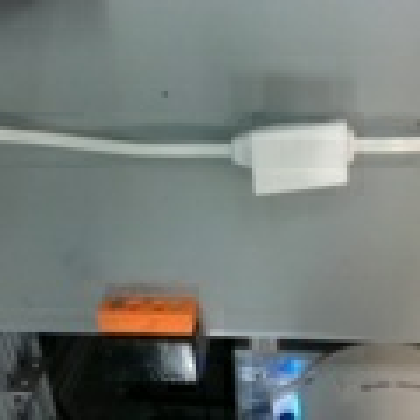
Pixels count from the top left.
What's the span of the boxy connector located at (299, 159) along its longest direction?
Approximately 5.5 centimetres.
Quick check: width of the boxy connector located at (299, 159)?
About 3.1 centimetres.
